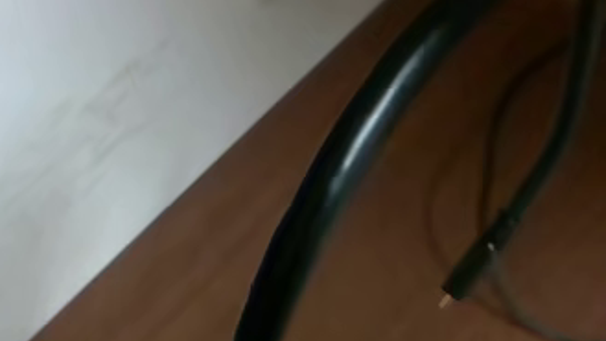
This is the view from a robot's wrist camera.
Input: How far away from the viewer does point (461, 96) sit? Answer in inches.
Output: 25.1 inches
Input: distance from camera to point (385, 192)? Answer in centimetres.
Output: 61.7 centimetres
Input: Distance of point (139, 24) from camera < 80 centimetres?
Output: yes
